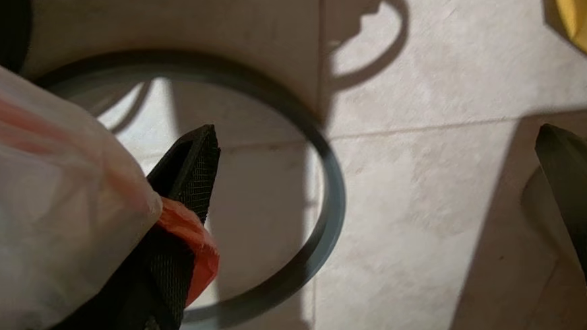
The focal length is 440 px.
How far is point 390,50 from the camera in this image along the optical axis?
28.9 cm

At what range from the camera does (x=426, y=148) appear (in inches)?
13.65

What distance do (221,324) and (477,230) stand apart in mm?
266

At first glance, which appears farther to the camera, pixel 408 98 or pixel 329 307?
pixel 329 307

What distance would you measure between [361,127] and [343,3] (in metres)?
0.10

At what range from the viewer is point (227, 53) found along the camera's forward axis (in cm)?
27.3

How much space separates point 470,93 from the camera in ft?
1.06

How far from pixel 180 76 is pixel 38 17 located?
0.08m

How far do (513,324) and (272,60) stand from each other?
505 mm

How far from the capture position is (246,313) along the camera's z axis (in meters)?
0.40

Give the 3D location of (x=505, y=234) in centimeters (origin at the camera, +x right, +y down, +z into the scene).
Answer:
(22.6, 7.5, 43.9)

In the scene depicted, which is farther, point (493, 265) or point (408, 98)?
point (493, 265)

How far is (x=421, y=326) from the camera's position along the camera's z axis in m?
0.51

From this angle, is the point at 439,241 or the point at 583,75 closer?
the point at 583,75

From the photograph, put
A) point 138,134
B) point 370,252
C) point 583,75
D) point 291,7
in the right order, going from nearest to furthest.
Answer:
point 291,7 → point 138,134 → point 583,75 → point 370,252

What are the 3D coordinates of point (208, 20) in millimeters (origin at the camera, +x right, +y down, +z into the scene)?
(-49, -85, 259)

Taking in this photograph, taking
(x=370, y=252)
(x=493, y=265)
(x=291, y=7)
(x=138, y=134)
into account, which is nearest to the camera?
(x=291, y=7)

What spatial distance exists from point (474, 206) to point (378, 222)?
3.94 inches

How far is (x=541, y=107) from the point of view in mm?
345

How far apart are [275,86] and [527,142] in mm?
238

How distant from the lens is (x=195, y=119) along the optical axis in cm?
29.6

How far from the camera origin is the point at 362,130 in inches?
12.77

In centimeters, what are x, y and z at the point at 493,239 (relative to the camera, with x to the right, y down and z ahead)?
(21.3, 8.0, 44.0)
